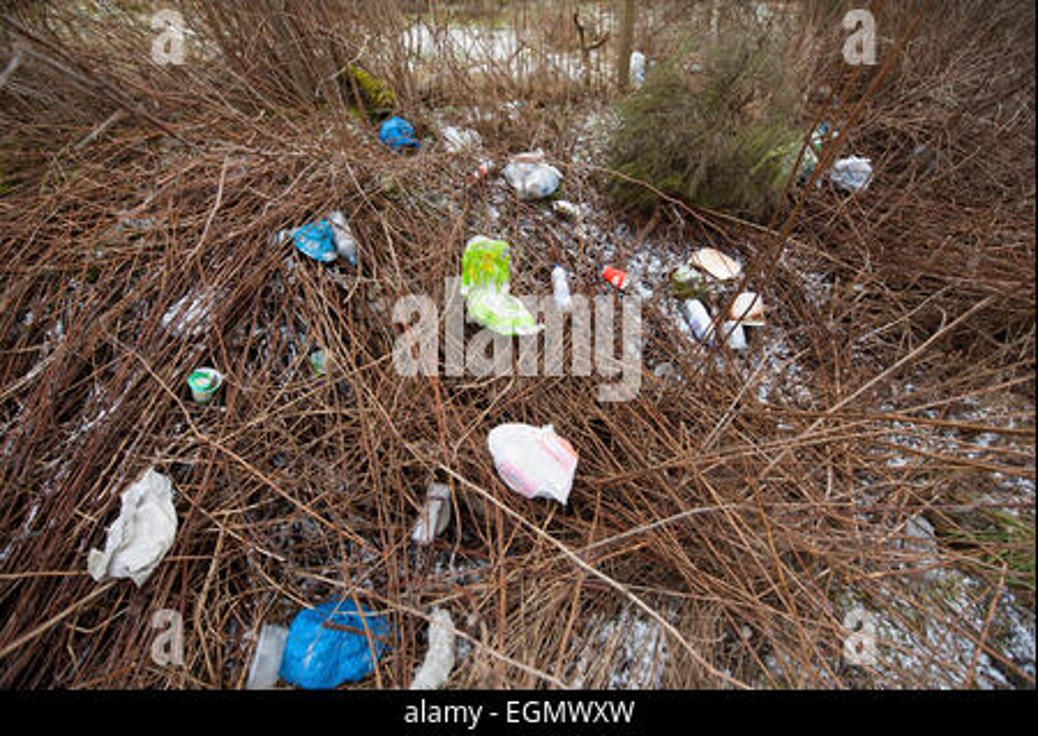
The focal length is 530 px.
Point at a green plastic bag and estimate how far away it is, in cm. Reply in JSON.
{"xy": [501, 312], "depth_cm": 157.4}
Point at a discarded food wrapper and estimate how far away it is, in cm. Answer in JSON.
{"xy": [139, 531], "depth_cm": 120.1}
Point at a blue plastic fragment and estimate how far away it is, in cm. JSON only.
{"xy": [333, 644], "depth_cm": 116.8}
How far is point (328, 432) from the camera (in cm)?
140.3
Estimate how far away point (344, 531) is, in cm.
129.9
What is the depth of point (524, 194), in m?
2.009
